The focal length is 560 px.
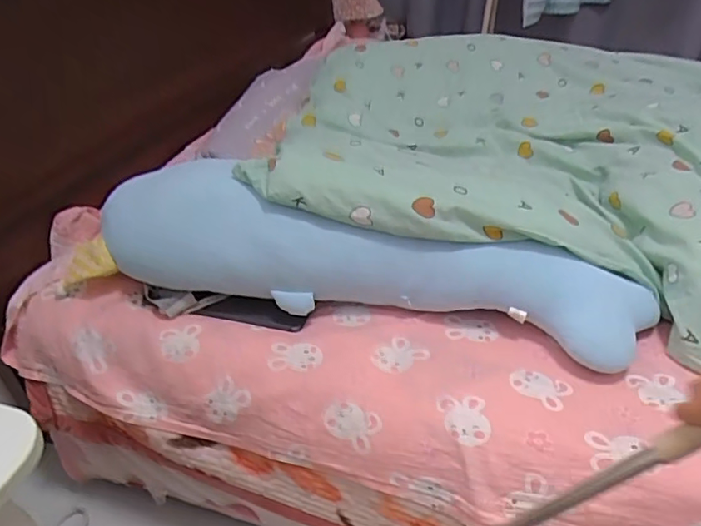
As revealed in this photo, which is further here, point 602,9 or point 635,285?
point 602,9

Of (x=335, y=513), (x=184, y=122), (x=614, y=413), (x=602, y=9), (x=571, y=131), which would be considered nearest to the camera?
(x=614, y=413)

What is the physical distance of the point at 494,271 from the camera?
841 mm

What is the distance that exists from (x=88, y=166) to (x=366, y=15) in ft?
3.978

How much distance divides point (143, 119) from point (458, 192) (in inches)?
33.14

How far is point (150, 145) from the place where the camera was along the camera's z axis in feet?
4.542

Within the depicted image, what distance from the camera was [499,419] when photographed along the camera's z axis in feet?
2.421

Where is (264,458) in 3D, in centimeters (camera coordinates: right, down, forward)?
(-13.0, 29.5, 84.1)

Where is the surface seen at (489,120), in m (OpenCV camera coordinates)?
(0.314, -0.324, 1.263)

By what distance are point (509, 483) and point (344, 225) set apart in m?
0.422

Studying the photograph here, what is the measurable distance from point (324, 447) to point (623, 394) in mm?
419

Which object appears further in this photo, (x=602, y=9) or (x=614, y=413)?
(x=602, y=9)

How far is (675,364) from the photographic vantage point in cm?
79.4

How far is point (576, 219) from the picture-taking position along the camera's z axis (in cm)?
86.3

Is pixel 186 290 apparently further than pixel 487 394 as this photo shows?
Yes

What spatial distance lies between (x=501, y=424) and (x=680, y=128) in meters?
0.751

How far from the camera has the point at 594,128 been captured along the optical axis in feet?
3.863

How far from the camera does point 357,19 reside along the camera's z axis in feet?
6.818

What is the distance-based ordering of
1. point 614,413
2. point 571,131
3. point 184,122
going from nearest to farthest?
point 614,413
point 571,131
point 184,122

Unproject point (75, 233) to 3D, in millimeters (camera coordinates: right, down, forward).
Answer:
(-544, -58, 1101)

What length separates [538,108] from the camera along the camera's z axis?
131.3 cm

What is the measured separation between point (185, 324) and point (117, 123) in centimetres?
64.8

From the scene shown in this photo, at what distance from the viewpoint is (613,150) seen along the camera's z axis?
1.089 meters
